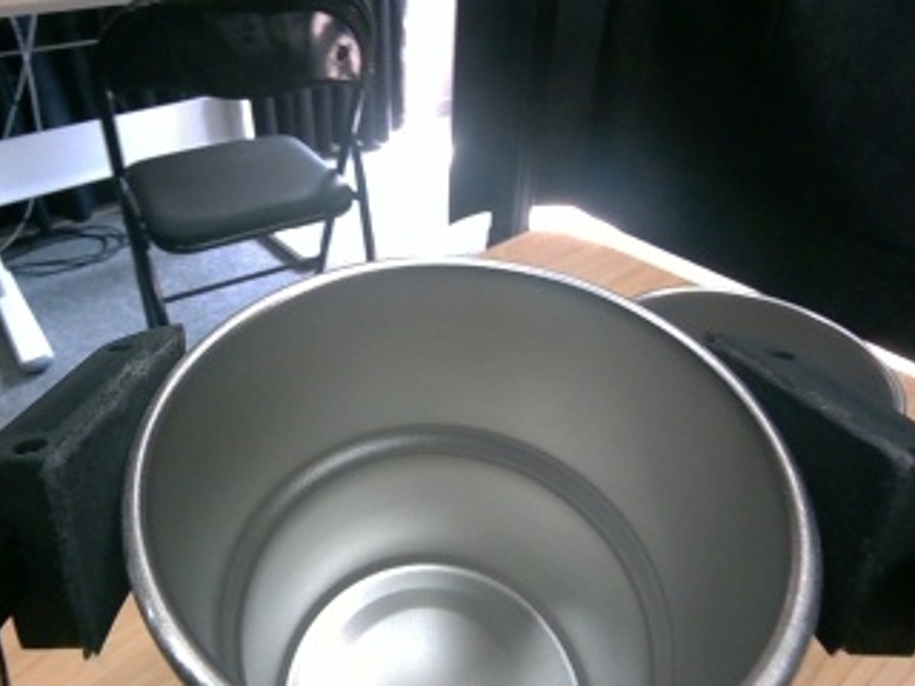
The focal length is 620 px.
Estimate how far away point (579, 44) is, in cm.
138.8
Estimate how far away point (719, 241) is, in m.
1.360
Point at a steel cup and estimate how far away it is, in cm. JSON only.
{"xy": [476, 487], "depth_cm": 10.8}
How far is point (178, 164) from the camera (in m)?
1.214
